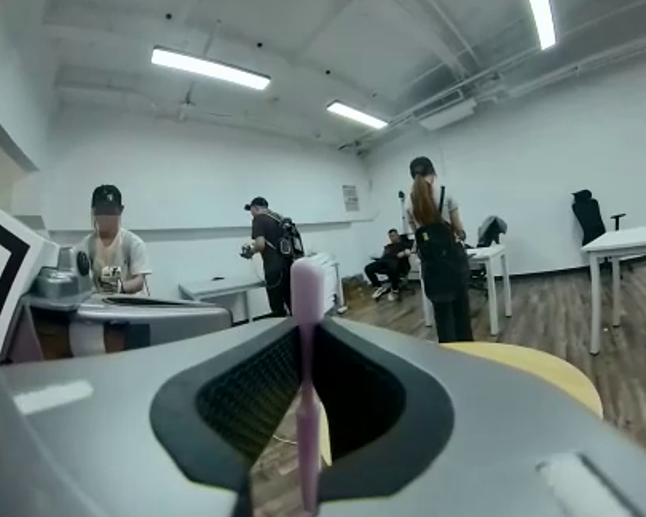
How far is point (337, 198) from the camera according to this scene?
459.3 centimetres

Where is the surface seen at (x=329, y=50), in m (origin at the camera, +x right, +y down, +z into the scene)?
(0.104, -2.479, 2.237)

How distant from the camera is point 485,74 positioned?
2.248m

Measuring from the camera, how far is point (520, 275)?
3.210m

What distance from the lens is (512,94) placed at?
2.463 metres

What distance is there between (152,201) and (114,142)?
0.950 metres

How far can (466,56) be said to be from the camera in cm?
246.7

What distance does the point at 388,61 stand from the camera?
100.51 inches

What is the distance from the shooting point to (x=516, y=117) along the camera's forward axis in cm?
274.0

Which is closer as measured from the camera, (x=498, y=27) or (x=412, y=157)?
(x=498, y=27)

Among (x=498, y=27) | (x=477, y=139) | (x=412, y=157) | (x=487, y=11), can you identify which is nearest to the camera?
(x=487, y=11)

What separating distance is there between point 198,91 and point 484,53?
4214 millimetres

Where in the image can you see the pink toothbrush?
(308, 375)

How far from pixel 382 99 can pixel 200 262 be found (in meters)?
3.844

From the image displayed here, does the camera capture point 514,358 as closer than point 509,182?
Yes

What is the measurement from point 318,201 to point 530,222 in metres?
3.487

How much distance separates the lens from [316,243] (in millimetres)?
4270

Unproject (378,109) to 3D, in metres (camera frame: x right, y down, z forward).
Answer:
(1.038, -2.618, 3.728)
